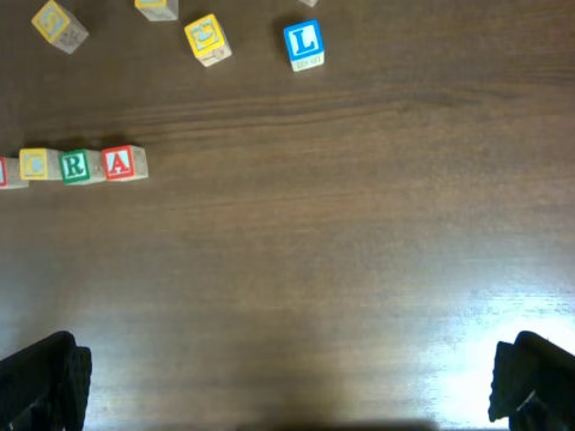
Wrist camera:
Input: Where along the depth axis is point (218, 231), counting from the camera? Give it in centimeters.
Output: 39.2 cm
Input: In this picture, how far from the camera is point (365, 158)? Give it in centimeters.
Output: 37.3 cm
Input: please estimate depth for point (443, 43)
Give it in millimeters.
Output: 362 mm
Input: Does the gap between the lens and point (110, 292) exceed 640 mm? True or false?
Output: false
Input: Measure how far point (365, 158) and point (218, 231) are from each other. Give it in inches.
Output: 6.4 in
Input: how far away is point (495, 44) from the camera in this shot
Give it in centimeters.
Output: 35.8 cm
